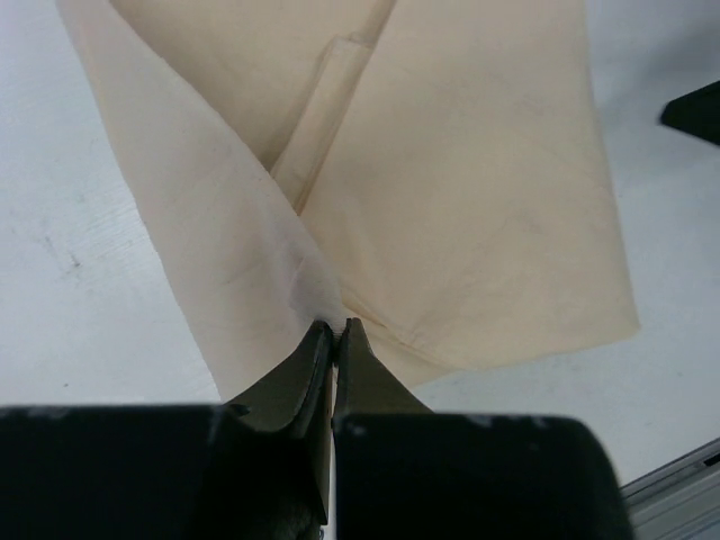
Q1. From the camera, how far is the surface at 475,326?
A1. 33 cm.

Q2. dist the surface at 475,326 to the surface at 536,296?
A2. 5 cm.

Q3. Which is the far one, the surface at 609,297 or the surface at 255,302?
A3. The surface at 609,297.

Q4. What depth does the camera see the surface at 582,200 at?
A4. 34 cm.

